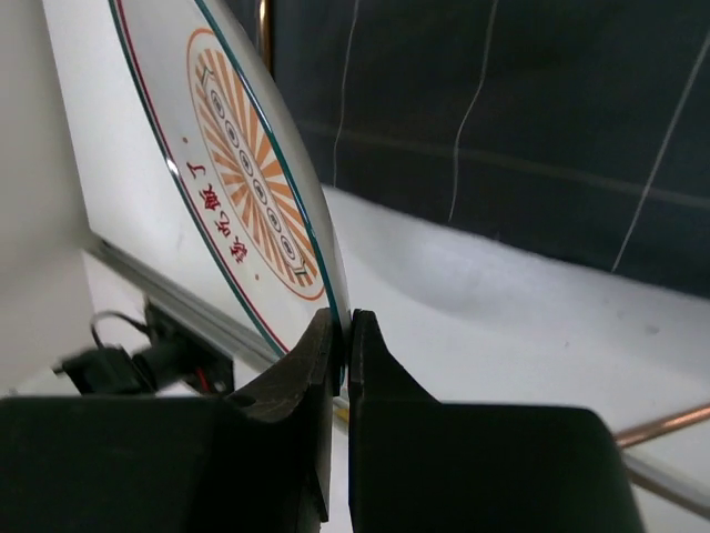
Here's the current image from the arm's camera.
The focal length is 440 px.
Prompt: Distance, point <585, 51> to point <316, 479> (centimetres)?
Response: 22.4 centimetres

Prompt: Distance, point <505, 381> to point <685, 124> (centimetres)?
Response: 18.6 centimetres

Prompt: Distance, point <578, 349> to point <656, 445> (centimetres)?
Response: 6.9 centimetres

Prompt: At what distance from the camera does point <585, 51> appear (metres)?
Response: 0.208 metres

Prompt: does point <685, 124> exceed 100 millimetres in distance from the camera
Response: Yes

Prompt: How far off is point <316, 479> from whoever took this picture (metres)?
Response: 0.073 metres

